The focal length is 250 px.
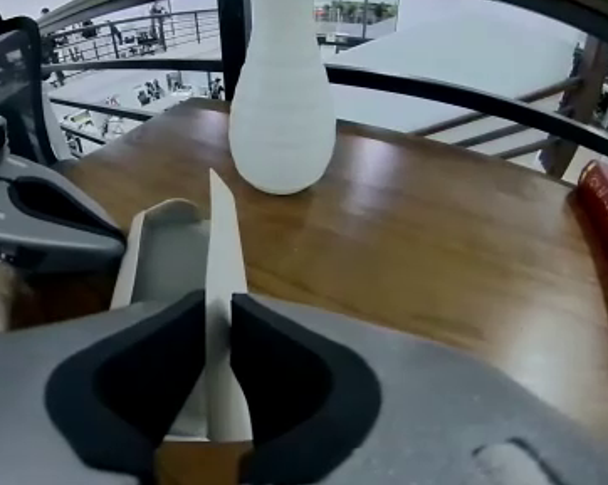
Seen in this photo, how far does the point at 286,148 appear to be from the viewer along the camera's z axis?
0.198 m

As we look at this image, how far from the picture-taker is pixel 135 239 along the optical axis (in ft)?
0.553

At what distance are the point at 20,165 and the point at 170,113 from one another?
0.321 meters

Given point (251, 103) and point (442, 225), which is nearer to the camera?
point (251, 103)

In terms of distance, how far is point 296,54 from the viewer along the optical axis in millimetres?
156

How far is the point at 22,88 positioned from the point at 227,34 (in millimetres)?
595

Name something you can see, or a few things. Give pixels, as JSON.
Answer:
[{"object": "upright lid", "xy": [222, 239]}]

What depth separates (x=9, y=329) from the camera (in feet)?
0.370

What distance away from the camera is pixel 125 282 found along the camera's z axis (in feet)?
0.476

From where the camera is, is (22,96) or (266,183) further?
(22,96)

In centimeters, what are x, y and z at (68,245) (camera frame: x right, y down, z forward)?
(-13.7, 1.1, 11.1)

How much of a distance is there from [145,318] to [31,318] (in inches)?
6.18

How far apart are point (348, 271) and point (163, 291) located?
13.3 cm

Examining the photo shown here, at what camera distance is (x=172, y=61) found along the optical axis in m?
0.452

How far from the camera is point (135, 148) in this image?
279mm

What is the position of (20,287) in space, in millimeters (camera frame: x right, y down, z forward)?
(-225, 58, 133)

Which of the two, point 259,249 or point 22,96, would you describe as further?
point 22,96

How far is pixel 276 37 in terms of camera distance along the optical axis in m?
0.148
